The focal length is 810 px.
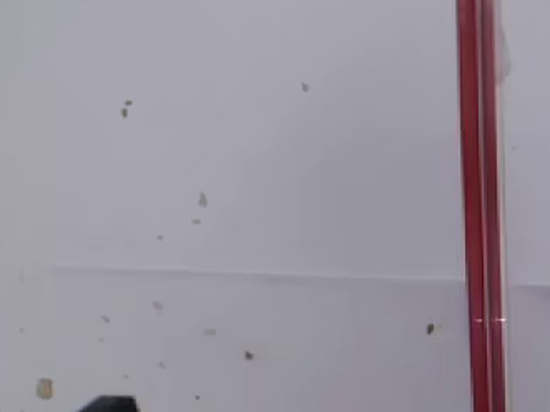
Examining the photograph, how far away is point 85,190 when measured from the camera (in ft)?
0.83

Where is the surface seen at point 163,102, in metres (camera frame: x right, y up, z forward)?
(-0.032, 0.030, 0.246)

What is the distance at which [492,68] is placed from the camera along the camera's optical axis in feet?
0.76

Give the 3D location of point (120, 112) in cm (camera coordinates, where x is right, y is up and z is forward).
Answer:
(-4.5, 2.7, 24.9)

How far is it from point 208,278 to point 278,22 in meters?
0.08

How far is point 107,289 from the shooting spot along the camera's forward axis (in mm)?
260

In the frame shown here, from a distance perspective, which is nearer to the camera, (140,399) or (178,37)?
(178,37)

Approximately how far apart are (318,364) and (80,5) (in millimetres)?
127

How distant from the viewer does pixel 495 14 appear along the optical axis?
22.9 cm

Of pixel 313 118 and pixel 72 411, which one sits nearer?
pixel 313 118

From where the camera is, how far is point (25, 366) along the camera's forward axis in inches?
10.54

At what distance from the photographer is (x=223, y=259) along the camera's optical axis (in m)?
0.25

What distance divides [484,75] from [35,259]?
147 mm

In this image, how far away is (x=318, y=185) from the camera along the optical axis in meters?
0.24

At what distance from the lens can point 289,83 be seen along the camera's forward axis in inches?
9.46

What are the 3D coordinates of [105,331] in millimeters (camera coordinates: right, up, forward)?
(-52, -39, 262)

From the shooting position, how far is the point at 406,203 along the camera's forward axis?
9.53 inches

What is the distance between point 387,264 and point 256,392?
0.06 meters

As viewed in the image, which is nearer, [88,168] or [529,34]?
[529,34]

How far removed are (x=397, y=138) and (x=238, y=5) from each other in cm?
5.9
